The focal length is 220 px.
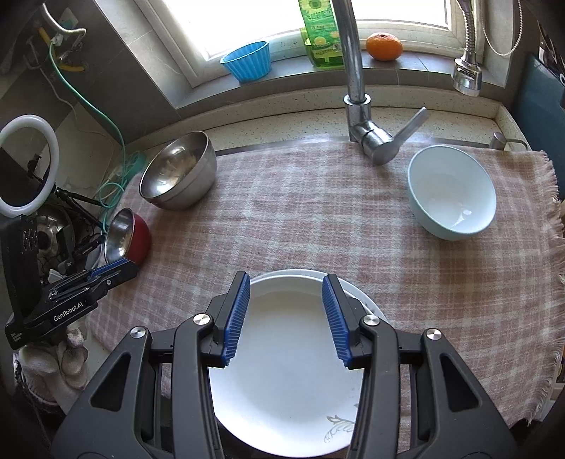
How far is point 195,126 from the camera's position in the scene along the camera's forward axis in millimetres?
503

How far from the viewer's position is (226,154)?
0.39 m

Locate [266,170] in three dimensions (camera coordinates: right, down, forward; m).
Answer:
(-0.027, -0.084, 0.332)

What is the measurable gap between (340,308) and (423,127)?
0.39m

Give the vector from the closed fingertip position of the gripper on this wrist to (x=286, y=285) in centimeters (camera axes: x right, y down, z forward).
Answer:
(0.2, 1.7, 5.7)

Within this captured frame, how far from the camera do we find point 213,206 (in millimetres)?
327

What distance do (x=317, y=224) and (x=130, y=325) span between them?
1.194 ft

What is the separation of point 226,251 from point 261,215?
6.8 centimetres

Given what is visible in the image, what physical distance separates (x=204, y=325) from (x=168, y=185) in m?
0.33

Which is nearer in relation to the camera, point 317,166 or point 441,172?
point 441,172

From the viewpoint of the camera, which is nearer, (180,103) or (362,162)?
(362,162)

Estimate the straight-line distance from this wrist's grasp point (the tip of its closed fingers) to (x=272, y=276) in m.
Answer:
0.06

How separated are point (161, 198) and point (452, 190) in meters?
0.38

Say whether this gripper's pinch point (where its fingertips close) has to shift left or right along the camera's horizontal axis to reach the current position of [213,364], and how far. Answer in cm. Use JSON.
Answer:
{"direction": "left", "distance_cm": 2.7}

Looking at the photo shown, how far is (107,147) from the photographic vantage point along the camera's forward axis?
0.56 meters

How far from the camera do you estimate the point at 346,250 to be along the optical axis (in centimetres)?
23.5

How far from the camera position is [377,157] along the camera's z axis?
0.822 ft

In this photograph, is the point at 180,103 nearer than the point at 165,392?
No

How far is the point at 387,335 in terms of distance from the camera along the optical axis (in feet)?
0.21

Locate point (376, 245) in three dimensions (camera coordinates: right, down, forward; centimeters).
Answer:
(10.5, 2.5, 23.0)

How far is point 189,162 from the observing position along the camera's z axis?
0.34 metres

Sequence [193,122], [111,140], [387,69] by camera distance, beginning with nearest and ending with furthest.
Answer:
[387,69] → [193,122] → [111,140]

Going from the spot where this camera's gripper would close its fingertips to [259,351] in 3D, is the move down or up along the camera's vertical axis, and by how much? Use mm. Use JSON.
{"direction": "down", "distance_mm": 89}

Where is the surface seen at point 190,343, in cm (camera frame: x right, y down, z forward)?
(-3.2, 4.1, 6.1)

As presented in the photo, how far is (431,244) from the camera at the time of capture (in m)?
0.21

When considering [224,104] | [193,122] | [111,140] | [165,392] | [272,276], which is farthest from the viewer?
[111,140]

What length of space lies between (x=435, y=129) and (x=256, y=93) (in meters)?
0.37
